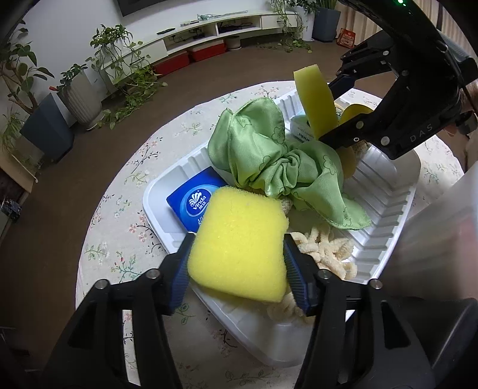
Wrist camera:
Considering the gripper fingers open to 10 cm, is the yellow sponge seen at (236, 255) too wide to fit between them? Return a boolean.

false

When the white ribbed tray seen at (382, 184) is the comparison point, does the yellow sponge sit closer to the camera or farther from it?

closer

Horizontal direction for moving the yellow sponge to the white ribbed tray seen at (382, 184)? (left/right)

right

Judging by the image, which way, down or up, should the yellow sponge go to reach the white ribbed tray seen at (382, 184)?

up

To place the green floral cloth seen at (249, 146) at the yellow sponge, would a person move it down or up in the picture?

down

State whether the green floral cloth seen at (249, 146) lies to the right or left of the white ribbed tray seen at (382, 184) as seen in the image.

left

